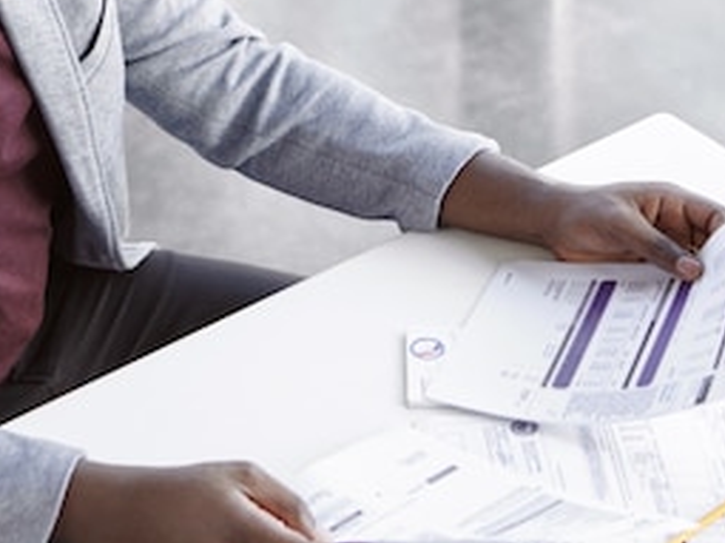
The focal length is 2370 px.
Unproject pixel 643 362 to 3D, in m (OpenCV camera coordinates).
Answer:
(0.25, 0.08, 2.18)

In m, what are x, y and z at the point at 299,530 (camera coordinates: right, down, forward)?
(-0.05, 0.22, 1.99)

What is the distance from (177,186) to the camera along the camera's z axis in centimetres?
405

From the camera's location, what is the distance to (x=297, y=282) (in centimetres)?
257

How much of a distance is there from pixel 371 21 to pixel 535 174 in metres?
2.10

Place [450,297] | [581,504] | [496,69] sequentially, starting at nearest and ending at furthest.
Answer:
1. [581,504]
2. [450,297]
3. [496,69]

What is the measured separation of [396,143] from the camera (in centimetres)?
250

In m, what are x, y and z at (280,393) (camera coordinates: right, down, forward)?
(-0.08, 0.11, 2.20)

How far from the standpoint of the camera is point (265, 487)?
2.01 m

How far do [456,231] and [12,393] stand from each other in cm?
54

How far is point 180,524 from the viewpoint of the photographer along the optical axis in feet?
6.50

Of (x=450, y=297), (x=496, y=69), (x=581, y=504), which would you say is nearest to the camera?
(x=581, y=504)

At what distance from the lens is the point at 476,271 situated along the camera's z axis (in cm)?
237

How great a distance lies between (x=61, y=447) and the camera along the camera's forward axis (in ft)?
6.77

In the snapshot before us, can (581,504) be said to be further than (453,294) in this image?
No

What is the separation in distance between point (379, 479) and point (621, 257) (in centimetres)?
41

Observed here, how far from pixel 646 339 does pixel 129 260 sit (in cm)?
71

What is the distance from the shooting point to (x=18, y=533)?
2.00 meters

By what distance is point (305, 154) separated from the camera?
2.58 metres

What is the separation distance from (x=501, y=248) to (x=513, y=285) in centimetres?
8

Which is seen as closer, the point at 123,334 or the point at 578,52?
the point at 123,334

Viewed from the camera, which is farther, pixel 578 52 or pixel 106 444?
pixel 578 52

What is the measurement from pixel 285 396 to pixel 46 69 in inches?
19.2
